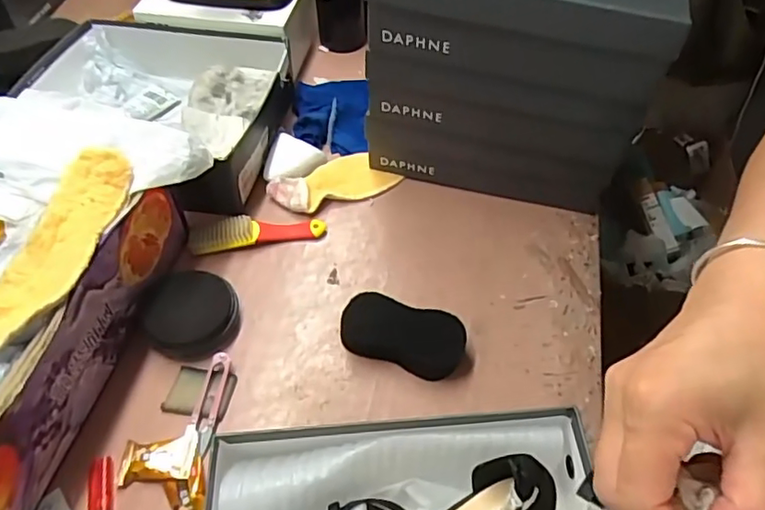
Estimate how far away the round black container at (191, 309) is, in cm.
59.9
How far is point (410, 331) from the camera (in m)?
0.581
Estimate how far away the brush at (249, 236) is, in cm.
69.1
